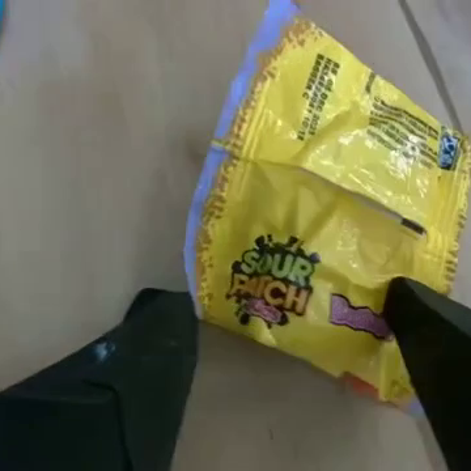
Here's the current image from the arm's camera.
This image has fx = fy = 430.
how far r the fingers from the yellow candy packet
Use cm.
about 3.1 centimetres

